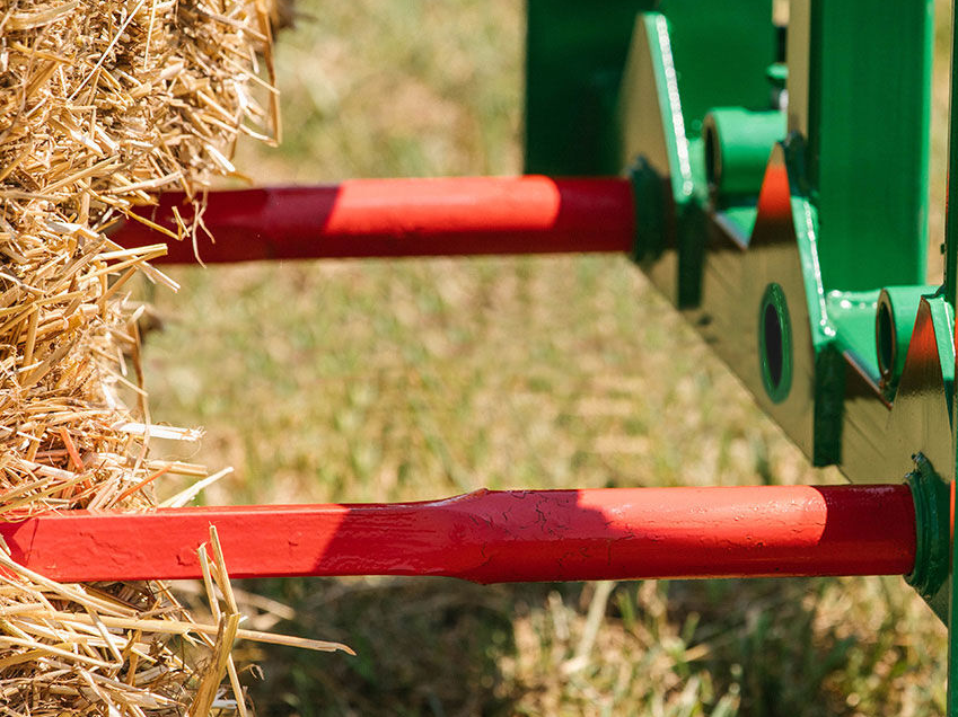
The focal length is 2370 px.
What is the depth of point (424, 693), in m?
1.52
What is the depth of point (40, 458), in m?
1.04
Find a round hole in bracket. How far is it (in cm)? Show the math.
Location: (775, 343)
Edge pixels: (773, 283), (778, 403)
Apparent span = √((778 - 773)² + (403 - 283)²) = 120 px
Physical span ≈ 6.1 cm
Distance from the camera = focal length · physical span / apparent span = 2370 · 6.1 / 120 = 120.5 cm
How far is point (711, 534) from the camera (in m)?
1.03
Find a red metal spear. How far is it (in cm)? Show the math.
Location: (394, 221)
Edge pixels: (114, 235), (633, 212)
Apparent span = √((633 - 114)² + (235 - 212)²) = 520 px
Physical span ≈ 28.7 cm
Distance from the camera = focal length · physical span / apparent span = 2370 · 28.7 / 520 = 130.8 cm
